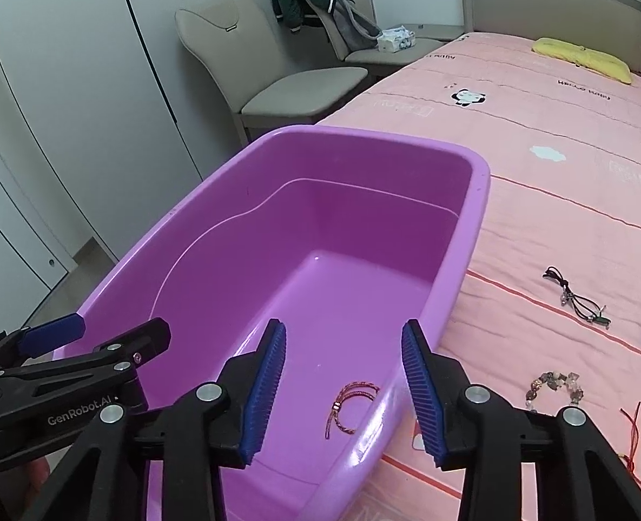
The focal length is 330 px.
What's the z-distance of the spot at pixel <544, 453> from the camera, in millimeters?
62 mm.
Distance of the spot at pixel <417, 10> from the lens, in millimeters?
1548 mm.
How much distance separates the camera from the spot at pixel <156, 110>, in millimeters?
1088 mm.
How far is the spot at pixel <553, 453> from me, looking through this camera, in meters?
0.059 m.
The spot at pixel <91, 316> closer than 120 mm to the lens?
No.
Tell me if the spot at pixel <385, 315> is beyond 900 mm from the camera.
No.
